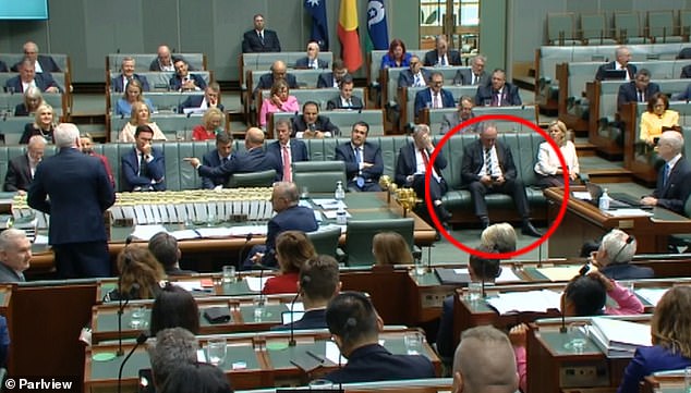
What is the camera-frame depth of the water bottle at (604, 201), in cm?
825.0
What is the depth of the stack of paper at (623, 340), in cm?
432.8
